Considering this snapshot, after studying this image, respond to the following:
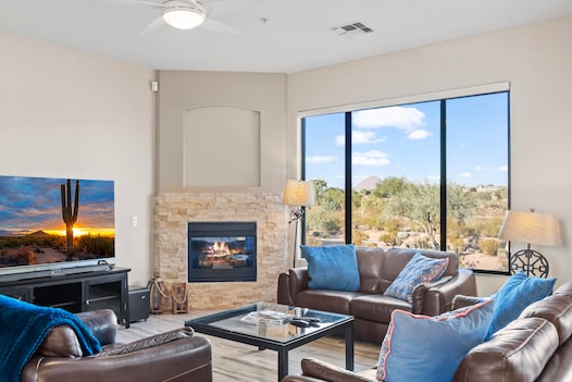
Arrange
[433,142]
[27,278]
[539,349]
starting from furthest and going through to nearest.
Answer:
1. [433,142]
2. [27,278]
3. [539,349]

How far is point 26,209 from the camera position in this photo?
15.1ft

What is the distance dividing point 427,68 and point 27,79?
419 cm

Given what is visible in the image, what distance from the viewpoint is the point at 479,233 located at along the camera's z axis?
5.09 metres

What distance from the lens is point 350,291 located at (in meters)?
4.92

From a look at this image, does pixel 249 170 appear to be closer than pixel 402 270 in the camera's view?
No

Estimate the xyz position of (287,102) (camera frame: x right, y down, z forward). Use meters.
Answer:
(0.02, -1.14, 6.40)

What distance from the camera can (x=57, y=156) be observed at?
16.9 feet

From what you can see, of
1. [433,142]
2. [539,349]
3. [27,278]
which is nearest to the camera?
[539,349]

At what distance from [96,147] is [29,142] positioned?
75 cm

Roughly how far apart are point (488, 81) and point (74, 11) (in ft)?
13.0

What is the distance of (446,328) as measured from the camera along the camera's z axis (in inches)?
70.0

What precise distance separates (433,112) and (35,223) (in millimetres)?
4286

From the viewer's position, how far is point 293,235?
6.37 meters

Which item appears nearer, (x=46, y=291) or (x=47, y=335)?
(x=47, y=335)

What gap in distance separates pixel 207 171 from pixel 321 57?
2.00 m

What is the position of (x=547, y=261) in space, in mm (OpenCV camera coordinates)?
(2400, 652, 4578)

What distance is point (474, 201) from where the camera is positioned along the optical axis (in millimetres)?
5120

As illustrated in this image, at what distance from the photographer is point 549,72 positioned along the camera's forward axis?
15.2 feet

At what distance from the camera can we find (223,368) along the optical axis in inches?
150

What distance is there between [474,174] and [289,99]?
2492 millimetres

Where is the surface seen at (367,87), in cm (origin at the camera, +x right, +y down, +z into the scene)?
(94, -120, 577)

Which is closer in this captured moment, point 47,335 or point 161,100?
point 47,335
